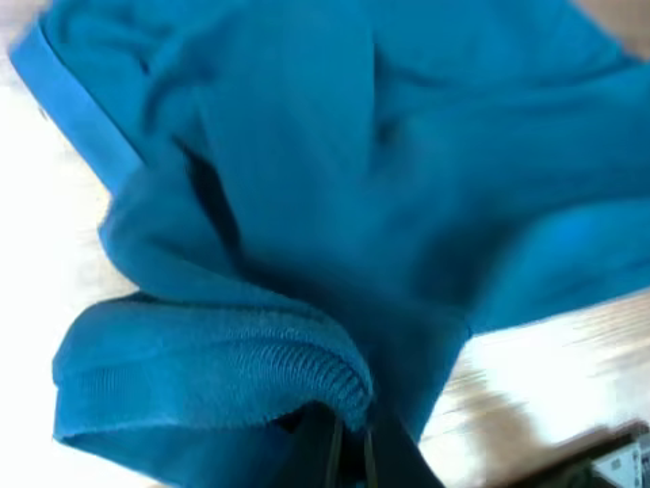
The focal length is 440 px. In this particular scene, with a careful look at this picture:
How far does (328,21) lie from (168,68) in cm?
13.3

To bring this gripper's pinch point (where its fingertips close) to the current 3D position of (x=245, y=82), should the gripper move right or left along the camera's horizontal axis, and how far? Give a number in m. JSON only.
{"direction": "left", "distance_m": 0.066}

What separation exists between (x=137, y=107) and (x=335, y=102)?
5.82 inches

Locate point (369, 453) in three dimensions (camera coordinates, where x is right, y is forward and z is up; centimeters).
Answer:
(0.6, 6.3, -3.0)

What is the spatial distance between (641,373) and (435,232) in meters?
0.400

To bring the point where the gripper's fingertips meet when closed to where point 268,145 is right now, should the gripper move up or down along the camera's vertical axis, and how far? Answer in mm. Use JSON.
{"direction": "up", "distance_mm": 109}

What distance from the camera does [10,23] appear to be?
0.320 meters

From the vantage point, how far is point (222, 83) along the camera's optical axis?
1.104 ft

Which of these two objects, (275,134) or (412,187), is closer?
(275,134)

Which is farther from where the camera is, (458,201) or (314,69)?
(458,201)

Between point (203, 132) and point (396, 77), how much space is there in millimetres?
185

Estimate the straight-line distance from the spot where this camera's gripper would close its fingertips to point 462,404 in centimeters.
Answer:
41.6

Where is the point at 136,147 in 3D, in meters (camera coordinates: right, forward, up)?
(-0.134, 0.323, 0.069)

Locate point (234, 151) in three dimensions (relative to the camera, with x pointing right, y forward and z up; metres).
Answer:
(-0.066, 0.330, 0.069)

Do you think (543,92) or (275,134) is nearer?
(275,134)

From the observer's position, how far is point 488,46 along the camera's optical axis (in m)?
0.429

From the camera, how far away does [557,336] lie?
49.4 cm

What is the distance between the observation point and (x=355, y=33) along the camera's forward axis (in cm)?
36.8

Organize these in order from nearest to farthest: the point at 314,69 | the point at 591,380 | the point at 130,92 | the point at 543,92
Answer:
1. the point at 130,92
2. the point at 314,69
3. the point at 543,92
4. the point at 591,380

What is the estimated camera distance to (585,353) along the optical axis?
20.11 inches

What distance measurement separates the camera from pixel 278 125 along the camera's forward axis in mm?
344

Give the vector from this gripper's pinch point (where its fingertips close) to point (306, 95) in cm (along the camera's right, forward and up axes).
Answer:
(-2.0, 25.7, 15.2)

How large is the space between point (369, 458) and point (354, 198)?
1.011 ft

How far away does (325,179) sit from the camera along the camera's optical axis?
353mm

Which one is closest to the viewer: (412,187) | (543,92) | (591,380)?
(412,187)

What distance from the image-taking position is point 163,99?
12.91 inches

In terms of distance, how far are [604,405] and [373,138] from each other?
0.455m
